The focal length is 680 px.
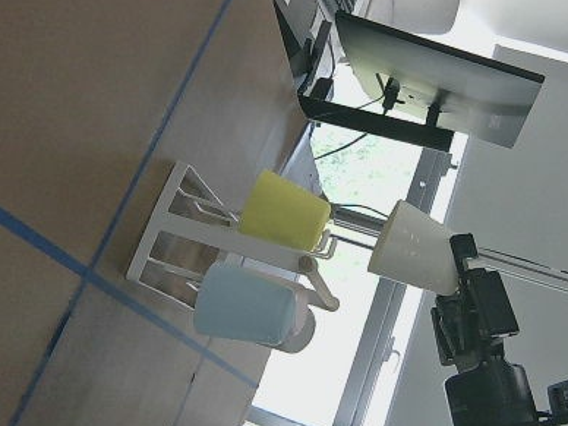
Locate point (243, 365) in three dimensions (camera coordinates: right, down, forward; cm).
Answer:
(-6.9, 26.3, 120.2)

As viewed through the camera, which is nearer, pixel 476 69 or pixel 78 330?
pixel 78 330

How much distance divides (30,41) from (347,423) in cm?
239.2

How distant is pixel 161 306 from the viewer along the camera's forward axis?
800 millimetres

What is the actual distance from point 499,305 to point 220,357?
0.573 metres

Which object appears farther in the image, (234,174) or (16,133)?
(234,174)

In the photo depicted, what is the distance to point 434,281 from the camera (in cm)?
63.8

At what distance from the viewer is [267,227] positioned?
2.313 feet

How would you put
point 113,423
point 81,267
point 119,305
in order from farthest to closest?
1. point 113,423
2. point 119,305
3. point 81,267

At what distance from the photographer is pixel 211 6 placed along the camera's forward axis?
0.689 metres

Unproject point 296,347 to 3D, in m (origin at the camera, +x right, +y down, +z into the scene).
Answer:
(0.015, 0.155, 0.796)

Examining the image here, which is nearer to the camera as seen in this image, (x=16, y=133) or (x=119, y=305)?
(x=16, y=133)

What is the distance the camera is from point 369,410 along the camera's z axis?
264.0cm

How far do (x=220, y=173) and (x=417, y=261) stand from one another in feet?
1.008

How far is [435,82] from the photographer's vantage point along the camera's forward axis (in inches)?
42.60

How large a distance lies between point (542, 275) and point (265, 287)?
0.848 metres

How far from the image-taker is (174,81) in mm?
665

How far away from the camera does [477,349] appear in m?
0.612

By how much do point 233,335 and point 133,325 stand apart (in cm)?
13.4

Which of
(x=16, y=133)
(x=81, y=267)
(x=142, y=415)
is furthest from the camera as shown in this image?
(x=142, y=415)

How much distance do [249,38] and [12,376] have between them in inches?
17.65

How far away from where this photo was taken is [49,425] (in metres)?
0.641

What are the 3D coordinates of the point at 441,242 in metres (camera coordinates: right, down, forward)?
(0.150, 0.028, 0.643)
